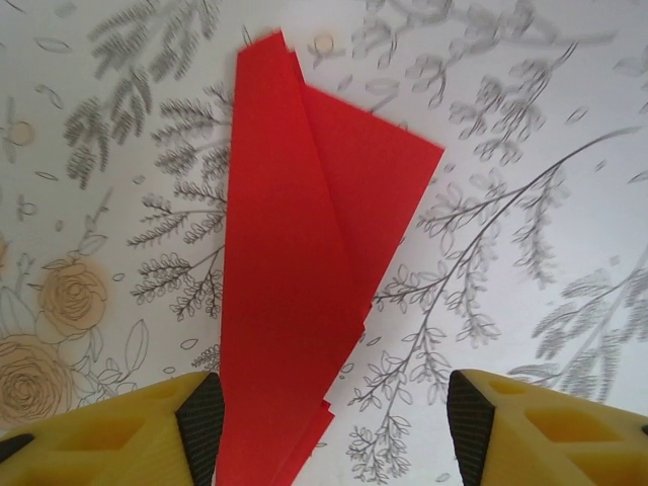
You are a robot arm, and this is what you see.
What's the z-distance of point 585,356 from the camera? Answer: 143 mm
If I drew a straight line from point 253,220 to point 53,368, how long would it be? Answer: 99 mm
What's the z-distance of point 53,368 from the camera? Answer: 153 mm
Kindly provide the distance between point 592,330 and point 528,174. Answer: 62 mm
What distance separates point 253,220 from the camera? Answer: 144 mm
